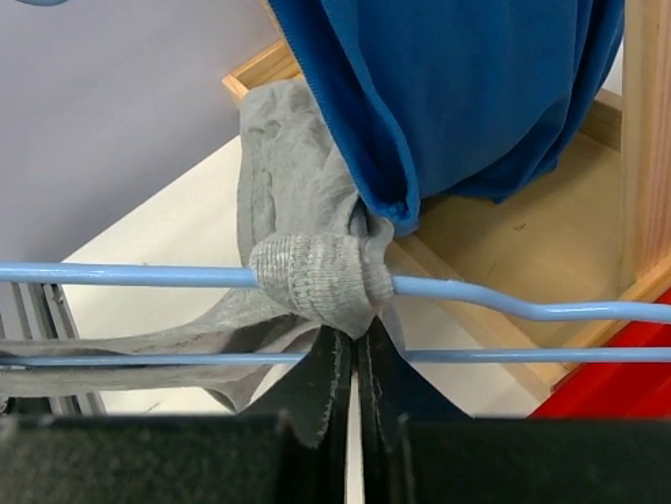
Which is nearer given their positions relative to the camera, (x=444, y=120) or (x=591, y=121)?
(x=444, y=120)

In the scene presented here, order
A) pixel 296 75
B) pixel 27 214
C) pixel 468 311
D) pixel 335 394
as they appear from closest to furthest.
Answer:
1. pixel 335 394
2. pixel 468 311
3. pixel 27 214
4. pixel 296 75

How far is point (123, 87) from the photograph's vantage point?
65.1 cm

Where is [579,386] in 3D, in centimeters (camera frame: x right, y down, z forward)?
(13.9, 7.7, 29.6)

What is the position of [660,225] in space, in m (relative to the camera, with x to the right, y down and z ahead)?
(0.199, -0.016, 0.315)

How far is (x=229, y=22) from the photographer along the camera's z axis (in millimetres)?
674

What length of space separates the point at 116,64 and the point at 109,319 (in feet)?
0.97

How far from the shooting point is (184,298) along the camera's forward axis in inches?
22.00

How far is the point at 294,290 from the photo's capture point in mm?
122

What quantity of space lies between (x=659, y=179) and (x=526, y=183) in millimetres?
195

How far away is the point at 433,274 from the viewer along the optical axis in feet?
1.34

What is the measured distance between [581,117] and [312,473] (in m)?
0.44

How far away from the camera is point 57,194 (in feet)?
2.23

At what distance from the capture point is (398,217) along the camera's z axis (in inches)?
10.52

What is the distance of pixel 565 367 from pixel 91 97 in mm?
590

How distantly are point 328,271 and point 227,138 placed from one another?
2.229 feet

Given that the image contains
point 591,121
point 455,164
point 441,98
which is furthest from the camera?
point 591,121

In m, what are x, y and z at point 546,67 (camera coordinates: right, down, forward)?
(0.127, -0.111, 0.315)

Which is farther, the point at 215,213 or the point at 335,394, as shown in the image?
the point at 215,213

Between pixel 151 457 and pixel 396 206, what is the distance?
23.9cm

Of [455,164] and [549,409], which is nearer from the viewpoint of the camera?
[549,409]

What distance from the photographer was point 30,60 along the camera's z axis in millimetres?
586

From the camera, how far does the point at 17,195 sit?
655mm
